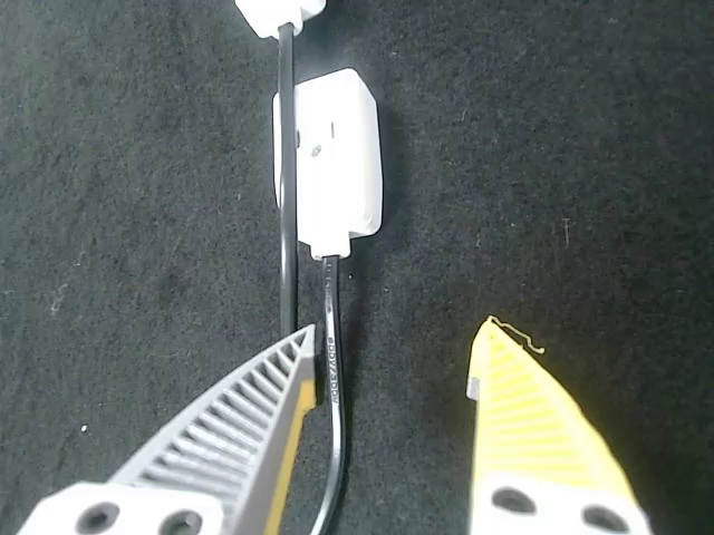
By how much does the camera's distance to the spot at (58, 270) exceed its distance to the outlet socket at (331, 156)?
Around 6.1 centimeters
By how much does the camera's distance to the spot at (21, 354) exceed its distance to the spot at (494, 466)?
Around 11.7 centimeters
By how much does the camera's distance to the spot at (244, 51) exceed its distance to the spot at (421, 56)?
Around 3.0 centimeters
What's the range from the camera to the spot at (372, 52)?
Around 17.5 centimeters
